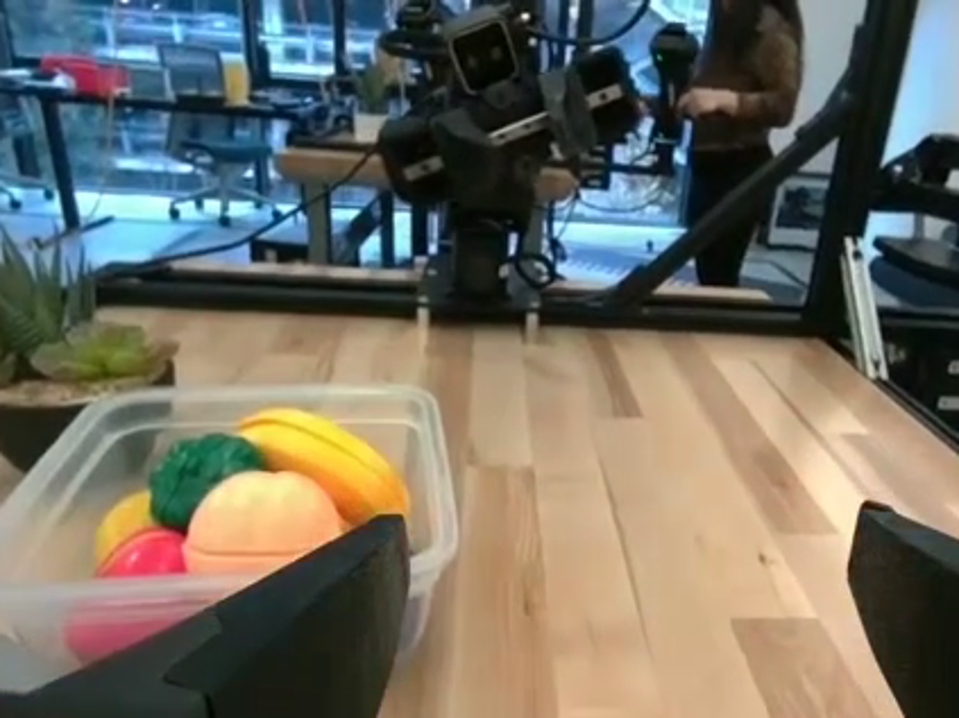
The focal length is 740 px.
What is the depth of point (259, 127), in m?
3.682
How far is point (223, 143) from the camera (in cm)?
369.4
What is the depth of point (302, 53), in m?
3.614
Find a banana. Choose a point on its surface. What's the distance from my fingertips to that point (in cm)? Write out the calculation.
Where the fingertips would meet: pixel (624, 543), depth ≈ 11.0 cm
Banana: pixel (304, 442), depth ≈ 33.5 cm
Ahead = object depth - fingertip depth = 33.5 - 11.0 = 22.5 cm
Right of the fingertips ≈ -12.4 cm
Down from the fingertips ≈ -0.6 cm
Straight-line distance = √(ahead² + right² + down²) = √(22.5² + (-12.4)² + (-0.6)²) = 25.7 cm
